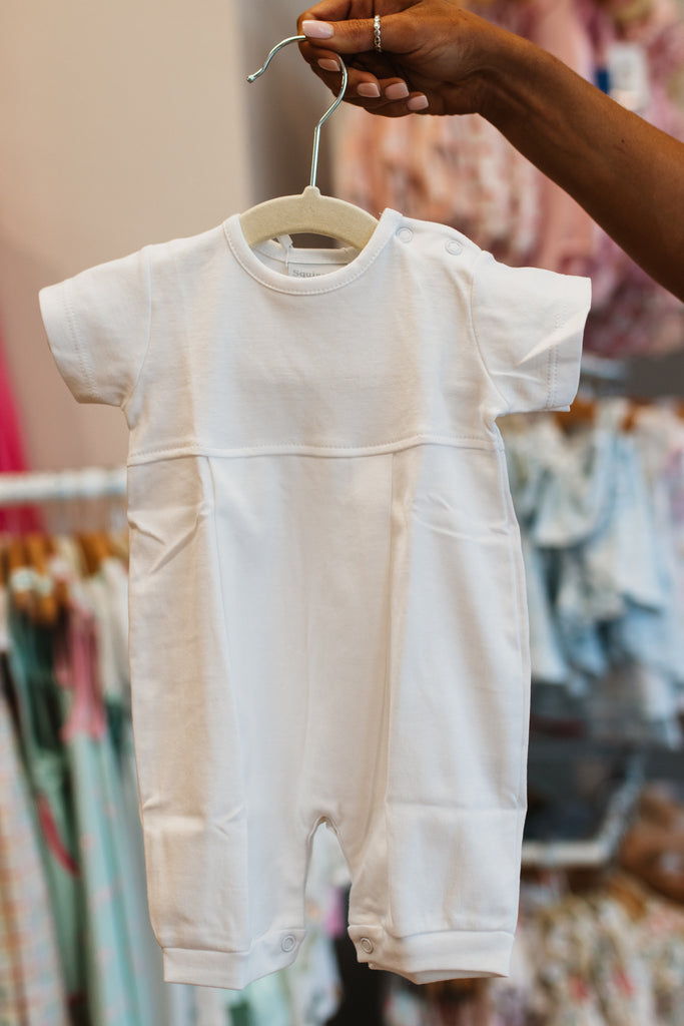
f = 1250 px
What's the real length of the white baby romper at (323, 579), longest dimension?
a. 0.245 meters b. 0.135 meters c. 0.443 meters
c. 0.443 meters
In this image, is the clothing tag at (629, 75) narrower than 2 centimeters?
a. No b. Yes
a. No
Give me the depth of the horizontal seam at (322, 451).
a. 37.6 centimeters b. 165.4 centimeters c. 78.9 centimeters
c. 78.9 centimeters
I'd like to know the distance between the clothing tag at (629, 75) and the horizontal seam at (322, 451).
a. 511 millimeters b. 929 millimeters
b. 929 millimeters
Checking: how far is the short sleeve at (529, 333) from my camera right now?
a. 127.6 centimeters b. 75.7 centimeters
b. 75.7 centimeters
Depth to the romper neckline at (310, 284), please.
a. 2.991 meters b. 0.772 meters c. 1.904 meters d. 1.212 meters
b. 0.772 meters
